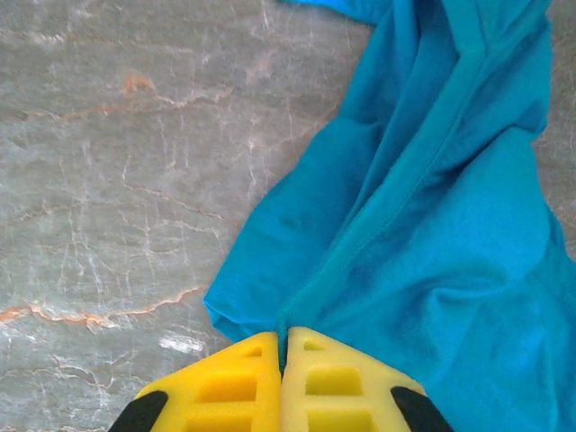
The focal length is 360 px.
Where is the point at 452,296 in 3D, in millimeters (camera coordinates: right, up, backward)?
(93, -44, -195)

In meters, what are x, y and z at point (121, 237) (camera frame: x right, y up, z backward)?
(-0.100, -0.012, -0.217)

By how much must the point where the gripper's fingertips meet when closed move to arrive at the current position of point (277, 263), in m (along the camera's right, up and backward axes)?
(-0.005, 0.007, -0.119)

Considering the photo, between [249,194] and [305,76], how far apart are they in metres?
0.080

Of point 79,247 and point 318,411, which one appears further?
point 79,247

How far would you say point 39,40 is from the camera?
0.691 ft

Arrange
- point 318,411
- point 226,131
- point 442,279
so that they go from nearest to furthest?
point 318,411 < point 442,279 < point 226,131

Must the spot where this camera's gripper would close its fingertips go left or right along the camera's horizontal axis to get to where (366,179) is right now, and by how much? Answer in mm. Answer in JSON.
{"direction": "right", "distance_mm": 46}

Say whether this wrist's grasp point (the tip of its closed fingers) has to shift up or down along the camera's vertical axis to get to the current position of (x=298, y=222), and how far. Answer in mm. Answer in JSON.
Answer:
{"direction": "up", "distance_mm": 31}

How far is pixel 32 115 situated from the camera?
0.213 meters

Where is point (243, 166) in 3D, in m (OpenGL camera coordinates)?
(-0.025, 0.031, -0.217)

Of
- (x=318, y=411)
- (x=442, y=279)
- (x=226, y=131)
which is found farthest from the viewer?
(x=226, y=131)

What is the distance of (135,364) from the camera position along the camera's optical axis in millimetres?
221

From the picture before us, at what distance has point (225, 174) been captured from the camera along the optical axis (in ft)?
0.712

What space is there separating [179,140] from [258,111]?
52 millimetres

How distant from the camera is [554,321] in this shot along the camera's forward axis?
21.4 cm

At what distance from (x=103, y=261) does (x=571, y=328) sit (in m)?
0.293

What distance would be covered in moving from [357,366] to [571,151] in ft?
0.775

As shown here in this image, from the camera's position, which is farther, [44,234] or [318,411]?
[44,234]

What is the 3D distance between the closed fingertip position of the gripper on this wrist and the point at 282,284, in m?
0.118

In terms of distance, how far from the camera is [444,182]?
20.2 cm

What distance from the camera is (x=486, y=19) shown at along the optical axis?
19.2cm

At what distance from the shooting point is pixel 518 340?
21.1 cm

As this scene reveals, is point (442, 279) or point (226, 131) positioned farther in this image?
point (226, 131)

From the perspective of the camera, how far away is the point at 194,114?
21.5cm

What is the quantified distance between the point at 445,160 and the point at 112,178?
197mm

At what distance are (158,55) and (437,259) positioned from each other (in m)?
0.200
